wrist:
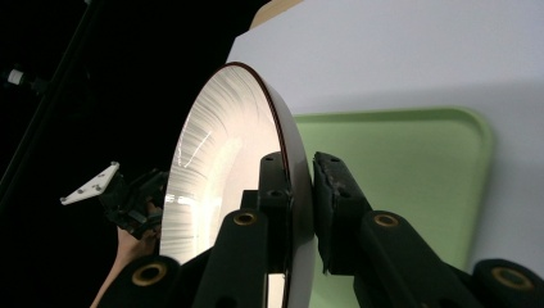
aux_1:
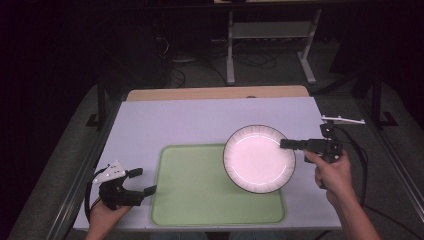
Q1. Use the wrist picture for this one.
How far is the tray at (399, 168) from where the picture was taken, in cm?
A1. 23.4 centimetres

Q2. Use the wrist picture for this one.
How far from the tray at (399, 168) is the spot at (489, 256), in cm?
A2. 8.5 centimetres

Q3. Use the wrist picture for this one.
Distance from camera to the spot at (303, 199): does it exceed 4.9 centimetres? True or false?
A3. True

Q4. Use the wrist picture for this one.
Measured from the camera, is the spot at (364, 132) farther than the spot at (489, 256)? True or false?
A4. True

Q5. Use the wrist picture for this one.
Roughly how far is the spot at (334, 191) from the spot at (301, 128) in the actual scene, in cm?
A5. 28.5 centimetres

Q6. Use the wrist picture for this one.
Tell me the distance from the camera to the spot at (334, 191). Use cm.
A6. 7.2 centimetres

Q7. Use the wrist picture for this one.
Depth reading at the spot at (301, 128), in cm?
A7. 35.3 centimetres

